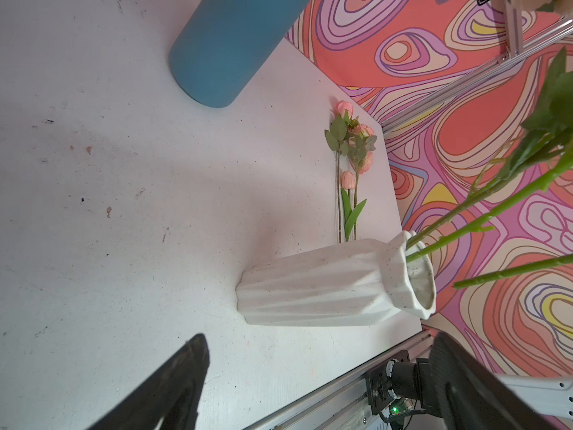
If I put my fingers on the left side of the blue vase at pixel x=227, y=49, from the camera's view, are they between the blue vase at pixel x=227, y=49 and the white ribbed vase at pixel x=327, y=283?
no
If this photo were flipped upside down, would the white ribbed vase at pixel x=327, y=283 appear above the blue vase at pixel x=227, y=49?
yes
If the gripper needs to reach the blue vase at pixel x=227, y=49, does it go left or right from the camera's viewpoint?
left
